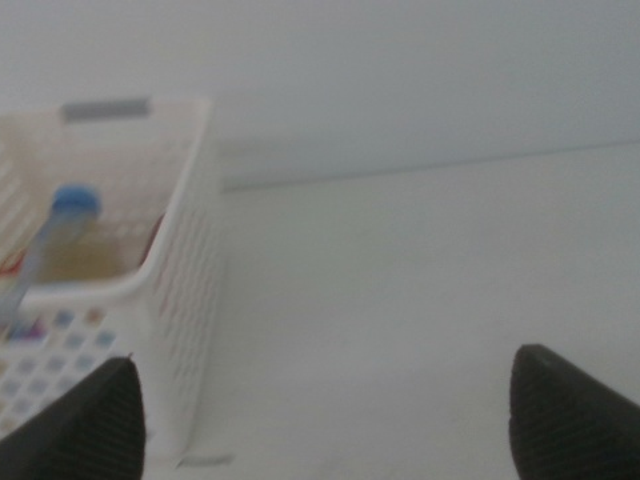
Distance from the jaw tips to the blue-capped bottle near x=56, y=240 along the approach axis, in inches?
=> 12.8 inches
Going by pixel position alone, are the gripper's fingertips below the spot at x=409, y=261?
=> yes
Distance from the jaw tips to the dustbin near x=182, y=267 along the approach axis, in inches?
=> 9.2 inches
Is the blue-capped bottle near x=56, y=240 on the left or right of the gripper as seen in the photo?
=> left
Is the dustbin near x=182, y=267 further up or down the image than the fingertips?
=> up
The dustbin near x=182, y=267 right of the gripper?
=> no
